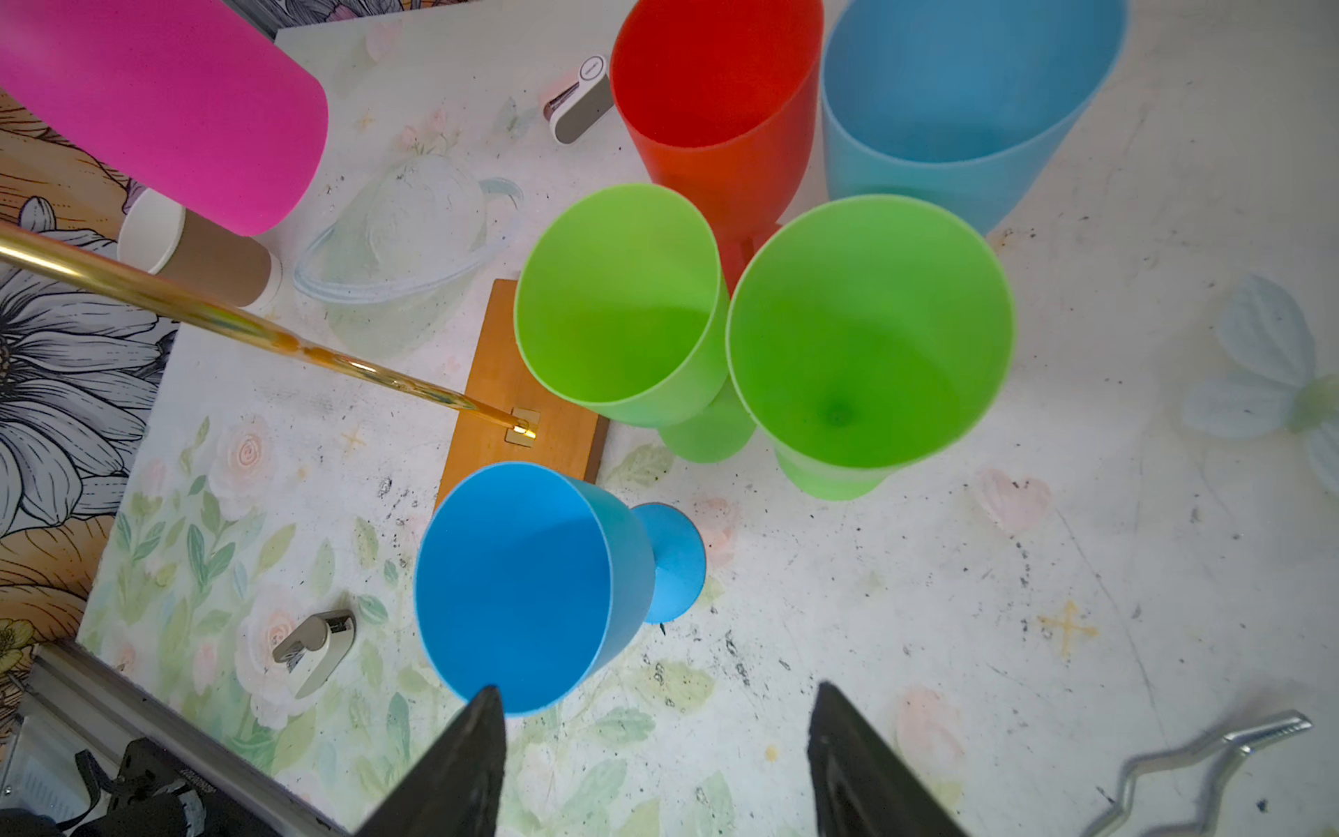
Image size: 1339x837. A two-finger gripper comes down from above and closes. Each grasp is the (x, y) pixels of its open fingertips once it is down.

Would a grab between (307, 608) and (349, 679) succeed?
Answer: Yes

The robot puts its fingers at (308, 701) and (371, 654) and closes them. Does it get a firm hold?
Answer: No

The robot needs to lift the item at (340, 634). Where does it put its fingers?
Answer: [[308, 604], [338, 703]]

